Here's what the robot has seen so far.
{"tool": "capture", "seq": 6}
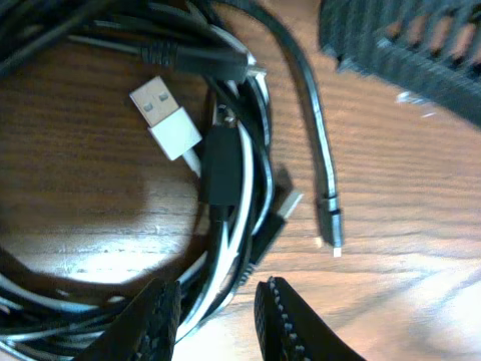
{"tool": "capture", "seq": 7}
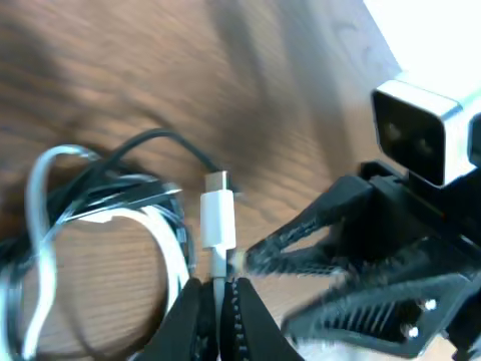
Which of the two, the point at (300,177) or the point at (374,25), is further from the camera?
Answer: the point at (374,25)
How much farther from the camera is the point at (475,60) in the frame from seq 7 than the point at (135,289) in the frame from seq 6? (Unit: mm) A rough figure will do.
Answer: 629 mm
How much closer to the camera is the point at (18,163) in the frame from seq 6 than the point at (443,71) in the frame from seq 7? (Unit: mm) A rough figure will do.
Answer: 53 mm
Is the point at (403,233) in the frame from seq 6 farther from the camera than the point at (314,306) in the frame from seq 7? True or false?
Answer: true
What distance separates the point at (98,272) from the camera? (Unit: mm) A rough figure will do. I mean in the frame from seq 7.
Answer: 160 mm
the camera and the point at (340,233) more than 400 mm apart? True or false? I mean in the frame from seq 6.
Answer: false
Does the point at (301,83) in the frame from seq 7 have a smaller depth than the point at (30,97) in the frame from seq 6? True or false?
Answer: false
